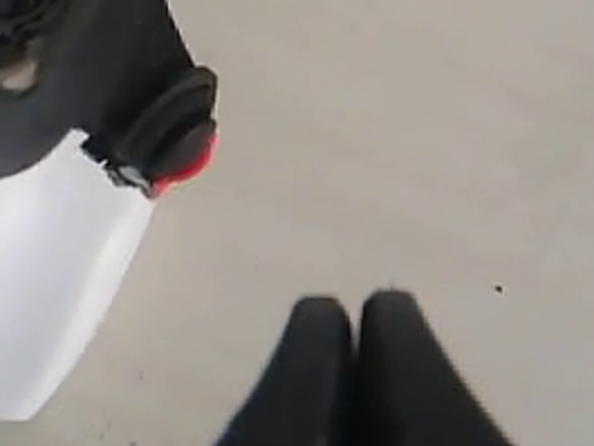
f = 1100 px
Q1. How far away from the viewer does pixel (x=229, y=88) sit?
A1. 20.8 in, roughly.

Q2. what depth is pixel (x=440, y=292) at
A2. It's 19.8 in away.

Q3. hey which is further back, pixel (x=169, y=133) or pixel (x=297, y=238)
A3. I'd go with pixel (x=297, y=238).

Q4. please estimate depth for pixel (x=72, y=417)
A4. It's roughly 19.0 in from the lens.

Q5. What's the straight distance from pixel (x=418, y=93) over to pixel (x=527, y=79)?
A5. Around 2.2 in.

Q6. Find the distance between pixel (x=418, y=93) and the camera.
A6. Roughly 20.9 in.

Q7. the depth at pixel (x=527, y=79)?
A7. That's 21.1 in.

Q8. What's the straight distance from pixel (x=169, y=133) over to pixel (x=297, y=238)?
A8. My estimate is 8.4 in.

